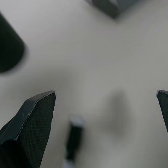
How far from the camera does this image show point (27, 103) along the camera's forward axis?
0.238 ft

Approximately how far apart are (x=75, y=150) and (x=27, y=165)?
8.2cm

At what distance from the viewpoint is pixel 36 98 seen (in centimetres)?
7.9

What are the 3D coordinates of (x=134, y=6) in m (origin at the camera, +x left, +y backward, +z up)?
(-0.070, -0.198, 0.108)

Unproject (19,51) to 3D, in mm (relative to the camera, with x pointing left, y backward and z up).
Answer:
(88, -205, 45)

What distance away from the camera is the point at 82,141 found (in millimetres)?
141

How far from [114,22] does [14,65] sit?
0.488 ft

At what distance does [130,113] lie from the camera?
14.1cm

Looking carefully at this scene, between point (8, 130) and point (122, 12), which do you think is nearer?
point (8, 130)

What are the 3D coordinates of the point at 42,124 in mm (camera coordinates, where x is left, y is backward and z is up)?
(21, -78, -21)

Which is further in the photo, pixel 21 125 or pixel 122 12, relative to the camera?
pixel 122 12

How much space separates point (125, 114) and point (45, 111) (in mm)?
88

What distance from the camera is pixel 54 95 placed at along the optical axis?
100 mm

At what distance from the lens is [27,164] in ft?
0.206

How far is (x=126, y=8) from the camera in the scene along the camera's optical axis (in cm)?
19.6

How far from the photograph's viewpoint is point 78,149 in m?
0.138

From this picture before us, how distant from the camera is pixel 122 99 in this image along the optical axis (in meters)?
0.150

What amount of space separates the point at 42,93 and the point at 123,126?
0.084 m
